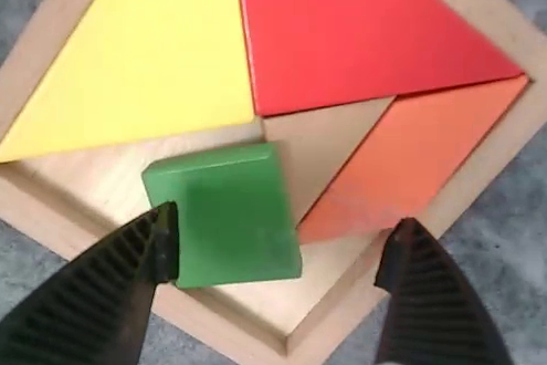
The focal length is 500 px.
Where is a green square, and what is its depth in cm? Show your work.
Position in the image: (238, 228)
Edges: (208, 151), (235, 282)
Size in pixels = √((235 - 208)² + (282 - 151)²) = 134 px
Real size ≈ 3.5 cm
Distance = focal length × real size / size in pixels = 500 × 3.5 / 134 = 13.1 cm
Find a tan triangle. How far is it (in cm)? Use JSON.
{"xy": [316, 139], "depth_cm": 12.9}
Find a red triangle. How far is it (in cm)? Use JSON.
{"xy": [346, 29], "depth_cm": 12.1}
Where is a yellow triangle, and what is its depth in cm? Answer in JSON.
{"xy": [151, 64], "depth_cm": 12.1}
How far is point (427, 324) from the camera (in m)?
0.088
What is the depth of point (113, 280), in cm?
9.6
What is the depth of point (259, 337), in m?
0.146
